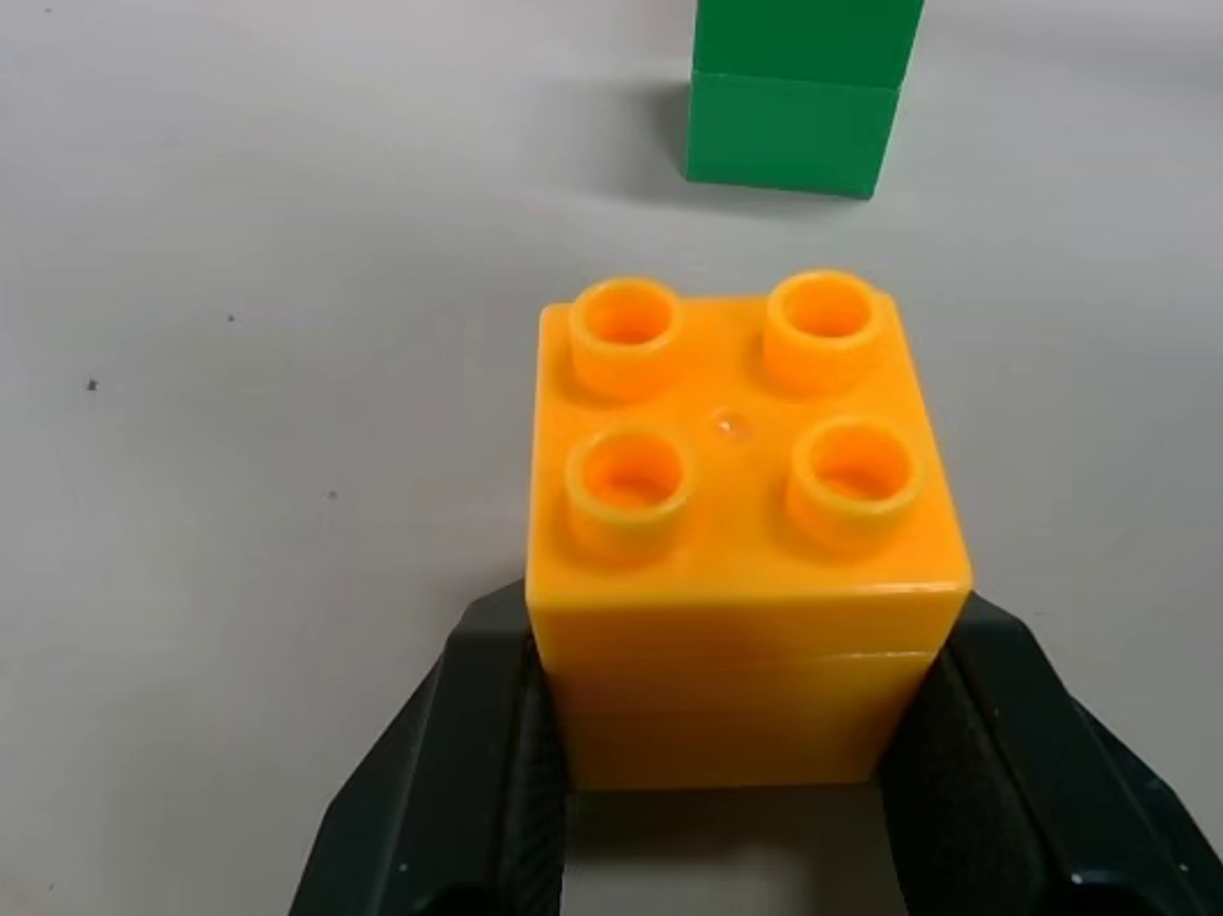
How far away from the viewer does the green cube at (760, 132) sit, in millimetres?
132 mm.

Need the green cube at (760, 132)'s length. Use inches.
1.1 in.

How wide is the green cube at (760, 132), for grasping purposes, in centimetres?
1.6 cm.

